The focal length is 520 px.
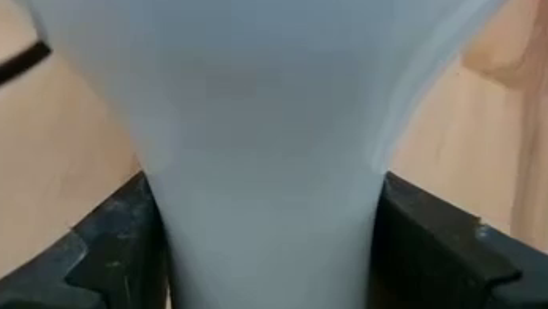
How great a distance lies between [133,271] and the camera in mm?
73

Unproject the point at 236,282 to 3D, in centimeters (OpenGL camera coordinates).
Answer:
(-0.6, -2.0, -8.5)

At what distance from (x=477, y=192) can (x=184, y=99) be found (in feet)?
0.430

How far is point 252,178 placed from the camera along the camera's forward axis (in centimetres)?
7.8

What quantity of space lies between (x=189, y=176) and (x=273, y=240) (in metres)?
0.016

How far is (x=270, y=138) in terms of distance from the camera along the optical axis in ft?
0.246

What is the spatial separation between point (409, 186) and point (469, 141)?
96mm

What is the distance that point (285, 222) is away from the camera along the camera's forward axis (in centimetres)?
8.1

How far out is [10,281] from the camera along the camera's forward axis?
60mm

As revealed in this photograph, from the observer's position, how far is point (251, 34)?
6.6cm

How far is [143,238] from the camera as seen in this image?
7.8cm

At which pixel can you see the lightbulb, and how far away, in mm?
(271, 26), 66 mm

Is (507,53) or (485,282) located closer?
(485,282)

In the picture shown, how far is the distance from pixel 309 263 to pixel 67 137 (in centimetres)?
8.9

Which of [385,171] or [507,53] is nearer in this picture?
[385,171]

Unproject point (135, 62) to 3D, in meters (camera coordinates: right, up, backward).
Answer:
(-0.019, 0.013, -0.070)

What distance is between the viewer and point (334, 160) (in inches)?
3.11
